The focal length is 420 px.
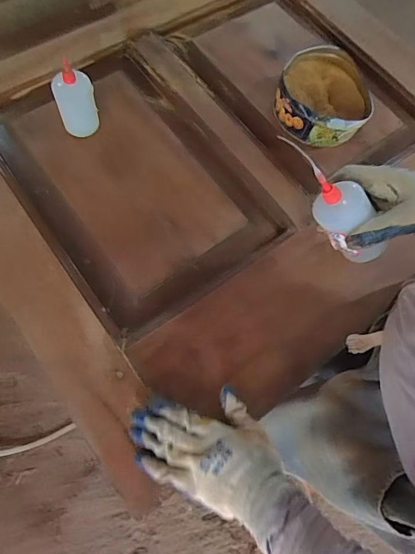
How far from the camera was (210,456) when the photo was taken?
452mm

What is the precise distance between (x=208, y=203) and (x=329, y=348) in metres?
0.26

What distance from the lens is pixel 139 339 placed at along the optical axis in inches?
20.94

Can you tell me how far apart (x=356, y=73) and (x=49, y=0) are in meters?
0.55

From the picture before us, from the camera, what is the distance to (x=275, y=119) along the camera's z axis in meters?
0.69

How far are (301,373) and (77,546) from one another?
0.89m

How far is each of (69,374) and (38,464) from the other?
77.4 cm

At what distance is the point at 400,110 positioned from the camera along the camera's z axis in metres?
0.69

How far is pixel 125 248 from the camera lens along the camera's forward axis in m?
0.58

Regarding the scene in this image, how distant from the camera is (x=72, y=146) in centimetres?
62.6

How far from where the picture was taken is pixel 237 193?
630 millimetres

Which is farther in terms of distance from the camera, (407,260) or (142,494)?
(407,260)

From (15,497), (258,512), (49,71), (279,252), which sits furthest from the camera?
(15,497)

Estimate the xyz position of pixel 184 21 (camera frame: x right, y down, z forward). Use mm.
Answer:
(-42, -459, 730)

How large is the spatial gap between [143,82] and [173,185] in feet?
0.70

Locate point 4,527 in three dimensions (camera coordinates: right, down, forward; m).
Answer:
(-0.514, 0.634, 1.068)

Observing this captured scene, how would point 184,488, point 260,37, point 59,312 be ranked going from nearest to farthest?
1. point 184,488
2. point 59,312
3. point 260,37

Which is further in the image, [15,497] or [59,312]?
[15,497]

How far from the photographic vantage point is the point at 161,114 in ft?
2.22

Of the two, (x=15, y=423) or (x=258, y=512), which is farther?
(x=15, y=423)

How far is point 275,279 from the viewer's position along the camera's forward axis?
1.890 feet

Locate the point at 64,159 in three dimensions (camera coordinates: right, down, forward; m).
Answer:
(-0.218, -0.179, 0.622)

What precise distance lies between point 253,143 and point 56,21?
1.404 feet
